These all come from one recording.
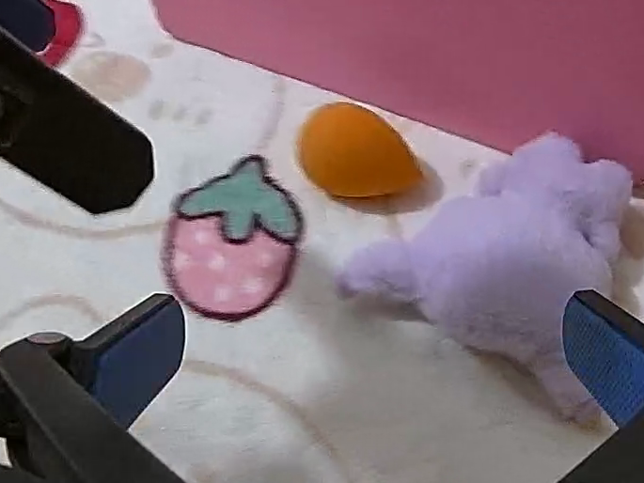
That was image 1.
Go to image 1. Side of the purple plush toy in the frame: right.
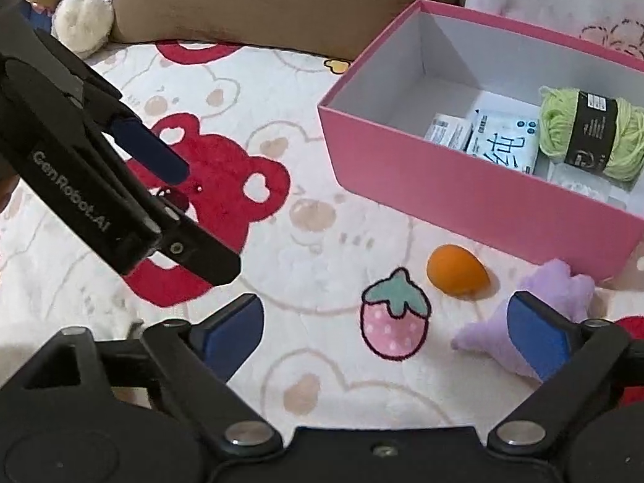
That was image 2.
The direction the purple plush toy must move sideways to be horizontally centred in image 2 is left.
